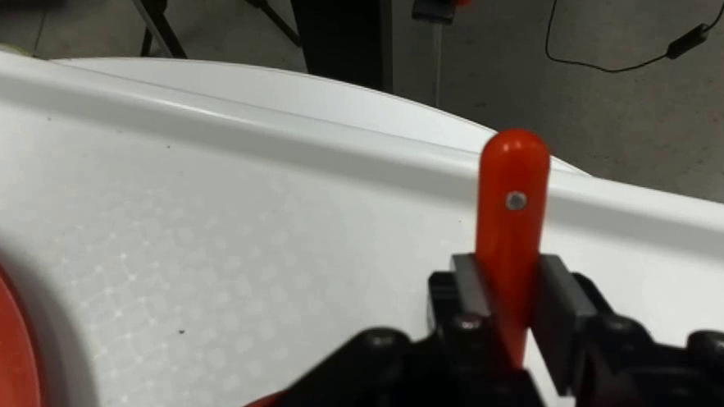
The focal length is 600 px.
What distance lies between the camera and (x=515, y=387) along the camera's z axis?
0.319ft

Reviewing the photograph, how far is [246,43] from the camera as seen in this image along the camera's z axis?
1.29 meters

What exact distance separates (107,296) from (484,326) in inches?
8.22

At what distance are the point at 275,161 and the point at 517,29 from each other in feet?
3.62

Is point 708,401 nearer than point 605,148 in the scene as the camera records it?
Yes

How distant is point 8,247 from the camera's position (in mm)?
288

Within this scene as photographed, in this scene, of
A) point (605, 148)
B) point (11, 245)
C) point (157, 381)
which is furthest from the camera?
point (605, 148)

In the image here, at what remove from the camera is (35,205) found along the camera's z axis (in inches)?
11.59

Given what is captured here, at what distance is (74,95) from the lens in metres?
0.29

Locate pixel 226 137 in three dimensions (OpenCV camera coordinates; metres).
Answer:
(-0.063, -0.031, 0.287)

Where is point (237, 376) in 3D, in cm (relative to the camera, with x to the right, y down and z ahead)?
(-5.4, 7.6, 26.3)

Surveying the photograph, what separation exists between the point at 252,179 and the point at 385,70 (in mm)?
348

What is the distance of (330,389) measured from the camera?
104 millimetres

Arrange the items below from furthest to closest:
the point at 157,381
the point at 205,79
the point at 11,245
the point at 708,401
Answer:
the point at 205,79 > the point at 11,245 > the point at 157,381 > the point at 708,401

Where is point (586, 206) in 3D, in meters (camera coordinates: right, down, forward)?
(0.099, 0.001, 0.261)

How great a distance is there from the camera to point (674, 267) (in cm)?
26.7

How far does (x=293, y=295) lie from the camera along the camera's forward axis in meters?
0.27

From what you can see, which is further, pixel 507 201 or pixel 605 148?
pixel 605 148

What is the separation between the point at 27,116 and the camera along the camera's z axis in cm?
31.1

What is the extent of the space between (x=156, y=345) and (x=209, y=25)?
115.0 cm

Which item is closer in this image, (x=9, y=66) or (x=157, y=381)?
(x=157, y=381)

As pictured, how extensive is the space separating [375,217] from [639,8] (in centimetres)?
123.6

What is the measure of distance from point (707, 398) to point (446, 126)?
222 mm
